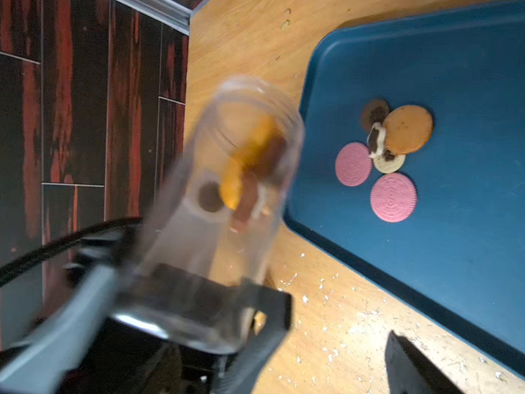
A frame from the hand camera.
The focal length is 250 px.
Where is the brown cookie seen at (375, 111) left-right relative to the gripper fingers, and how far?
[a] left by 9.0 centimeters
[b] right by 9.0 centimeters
b
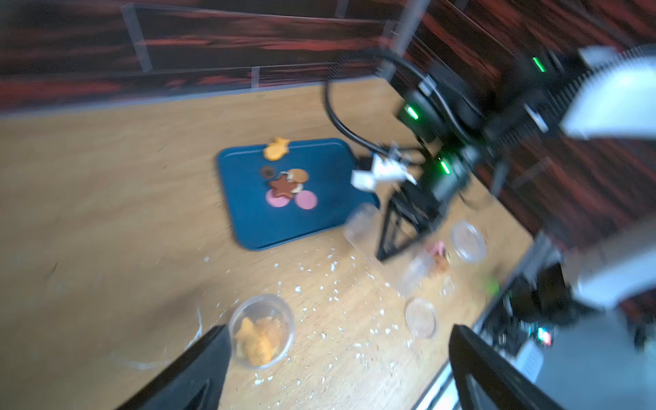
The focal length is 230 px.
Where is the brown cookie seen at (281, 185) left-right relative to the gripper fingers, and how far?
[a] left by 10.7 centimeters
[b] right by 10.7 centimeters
a
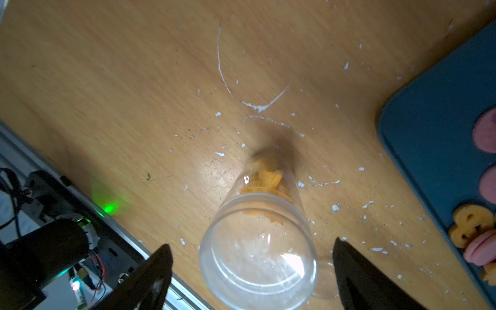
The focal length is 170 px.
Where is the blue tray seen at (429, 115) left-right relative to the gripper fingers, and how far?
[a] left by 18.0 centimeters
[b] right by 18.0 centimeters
b
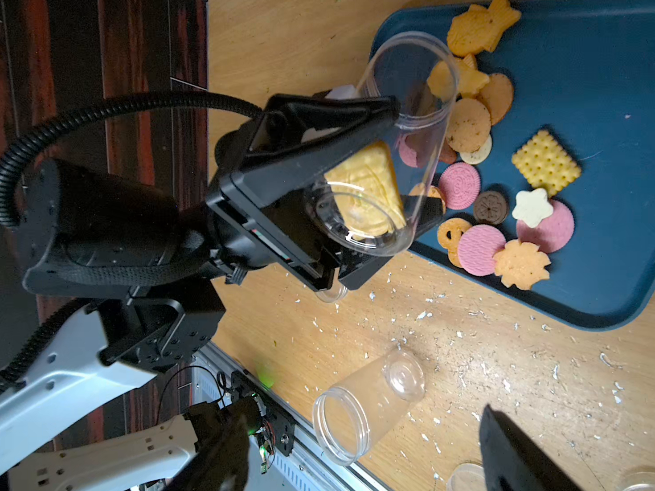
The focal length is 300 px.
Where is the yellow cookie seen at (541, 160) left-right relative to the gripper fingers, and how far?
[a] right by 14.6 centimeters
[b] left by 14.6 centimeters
a
